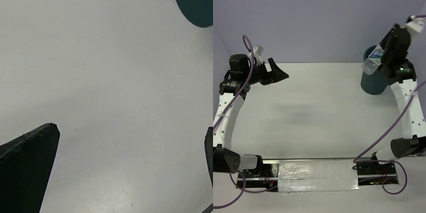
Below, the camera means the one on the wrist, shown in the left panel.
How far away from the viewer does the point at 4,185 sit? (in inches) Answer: 3.9 in.
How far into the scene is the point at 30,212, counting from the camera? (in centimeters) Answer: 12.1 cm.
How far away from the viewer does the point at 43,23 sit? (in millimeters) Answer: 468 mm.
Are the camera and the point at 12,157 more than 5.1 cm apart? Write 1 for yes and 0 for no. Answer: 1
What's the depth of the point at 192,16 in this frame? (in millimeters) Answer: 639 mm.
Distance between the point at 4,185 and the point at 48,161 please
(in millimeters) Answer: 46 mm.
